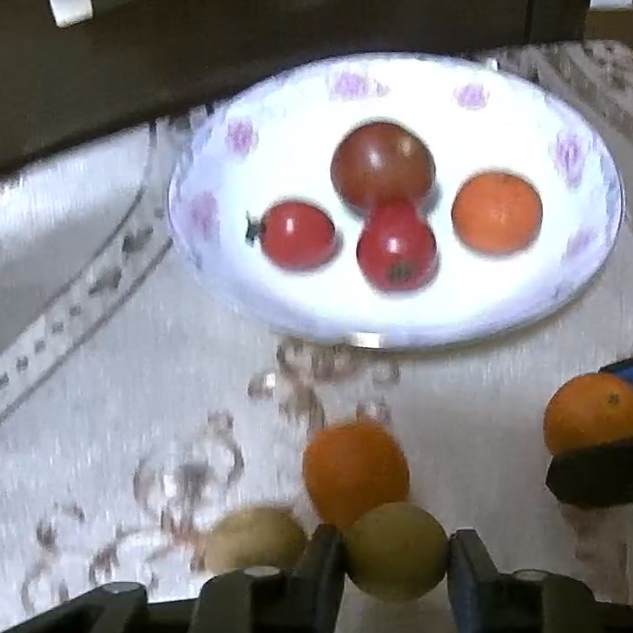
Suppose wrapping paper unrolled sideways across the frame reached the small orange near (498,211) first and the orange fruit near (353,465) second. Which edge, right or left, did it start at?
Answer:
right
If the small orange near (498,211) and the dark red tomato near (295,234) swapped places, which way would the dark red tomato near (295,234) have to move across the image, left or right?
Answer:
right
